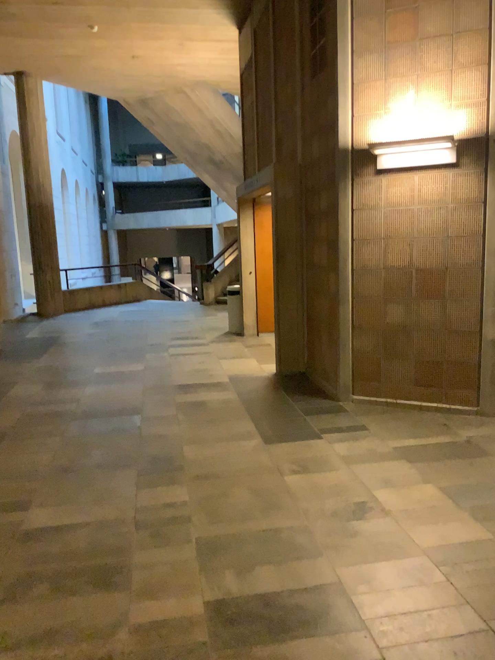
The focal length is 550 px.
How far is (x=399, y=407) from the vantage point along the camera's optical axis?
15.2 ft

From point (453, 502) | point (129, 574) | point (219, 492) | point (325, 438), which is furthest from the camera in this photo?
point (325, 438)

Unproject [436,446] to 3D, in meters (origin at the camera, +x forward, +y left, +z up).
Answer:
(3.79, -1.31, -0.85)

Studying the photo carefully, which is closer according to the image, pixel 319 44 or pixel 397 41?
pixel 397 41

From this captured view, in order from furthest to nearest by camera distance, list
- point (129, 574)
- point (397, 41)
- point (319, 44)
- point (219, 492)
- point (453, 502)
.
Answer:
point (319, 44)
point (397, 41)
point (219, 492)
point (453, 502)
point (129, 574)

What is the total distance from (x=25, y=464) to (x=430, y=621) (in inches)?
107

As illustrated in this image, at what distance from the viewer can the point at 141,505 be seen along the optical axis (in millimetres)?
3082

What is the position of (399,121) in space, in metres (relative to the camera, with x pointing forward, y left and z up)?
(4.36, -1.22, 1.61)

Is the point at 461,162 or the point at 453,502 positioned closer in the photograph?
the point at 453,502

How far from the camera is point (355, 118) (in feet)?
14.8

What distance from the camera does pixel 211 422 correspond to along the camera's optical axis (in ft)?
14.5

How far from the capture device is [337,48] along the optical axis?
14.5 feet

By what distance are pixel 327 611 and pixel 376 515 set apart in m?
0.80

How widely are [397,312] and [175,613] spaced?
10.4 ft

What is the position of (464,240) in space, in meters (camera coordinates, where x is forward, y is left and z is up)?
(4.33, -1.72, 0.66)

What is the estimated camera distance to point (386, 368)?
4.77m

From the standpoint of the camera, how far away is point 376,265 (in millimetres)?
4668

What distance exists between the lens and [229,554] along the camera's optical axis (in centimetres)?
258

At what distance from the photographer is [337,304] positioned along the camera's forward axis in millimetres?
4852

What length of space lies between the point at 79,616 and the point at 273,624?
0.77 metres

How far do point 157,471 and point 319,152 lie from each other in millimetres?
3133

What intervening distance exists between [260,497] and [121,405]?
216 centimetres

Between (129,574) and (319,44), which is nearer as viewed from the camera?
(129,574)
